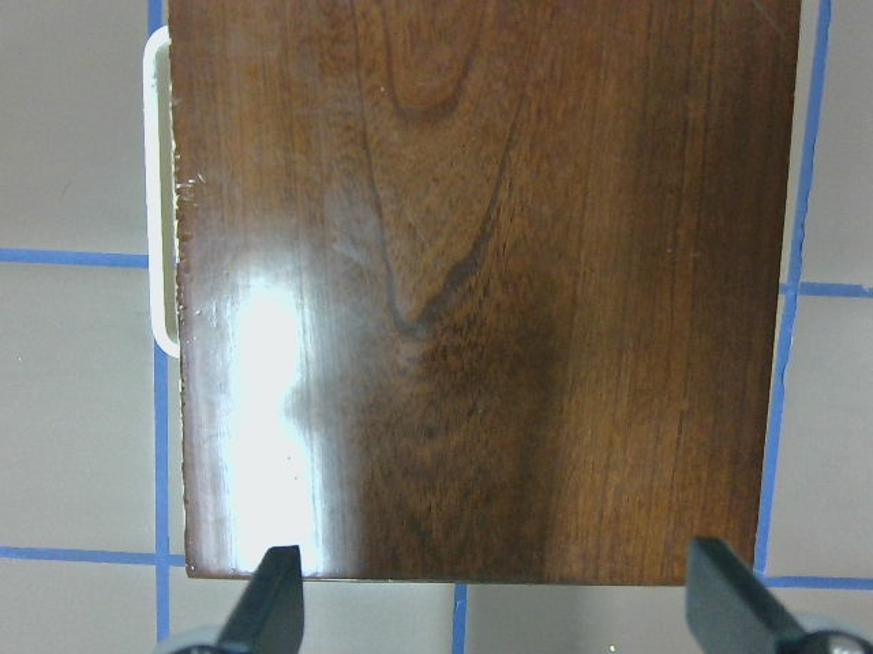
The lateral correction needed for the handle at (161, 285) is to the left.
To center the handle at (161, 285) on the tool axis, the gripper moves 16.0 centimeters to the left and 6.1 centimeters up.
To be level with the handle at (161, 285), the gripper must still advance 17.8 centimeters.
